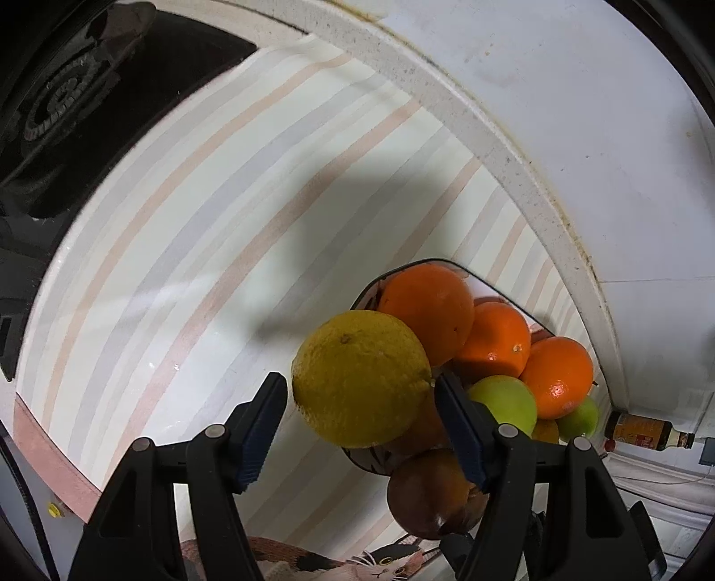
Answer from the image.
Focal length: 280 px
* **farther one between the spot at pixel x=390, y=244 and the spot at pixel x=145, y=337:** The spot at pixel x=390, y=244.
* **the spot at pixel x=145, y=337 → the spot at pixel x=310, y=443 length:** 13.8cm.
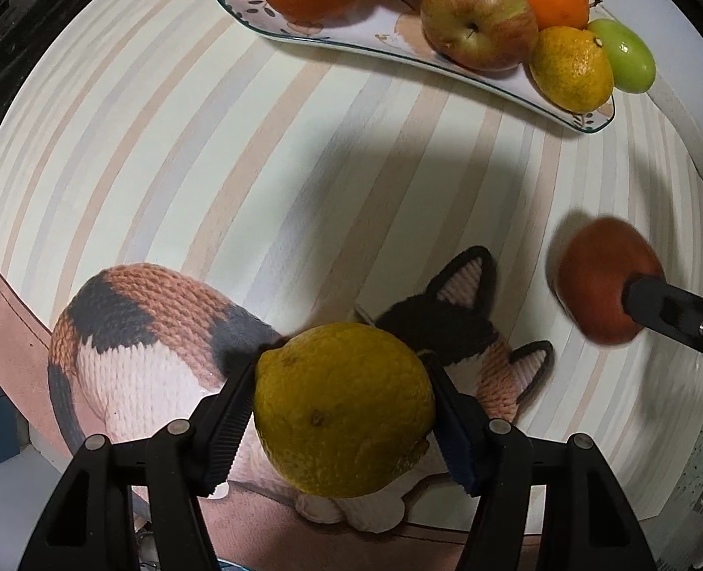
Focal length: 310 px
* **farther one between the spot at pixel x=141, y=85 and the spot at pixel x=563, y=430:** The spot at pixel x=563, y=430.
* **the spot at pixel x=576, y=164 → the spot at pixel x=309, y=265 length:** 18.6cm.
